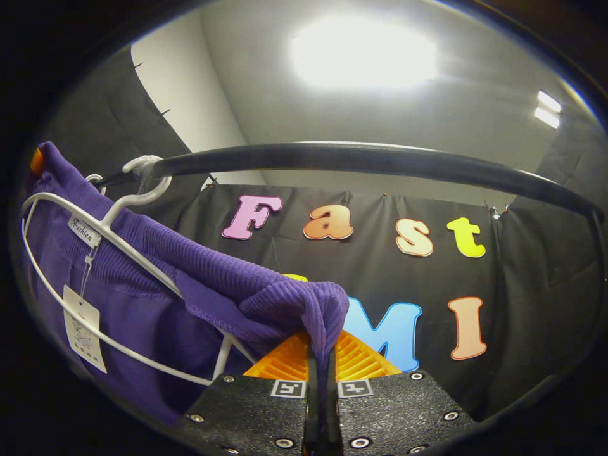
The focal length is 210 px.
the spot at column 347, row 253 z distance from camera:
78.3 cm.
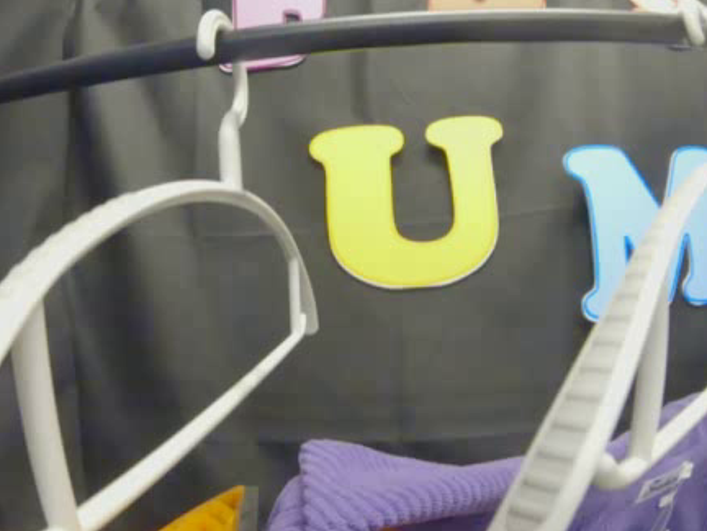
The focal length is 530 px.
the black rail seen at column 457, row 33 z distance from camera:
21.6 cm.
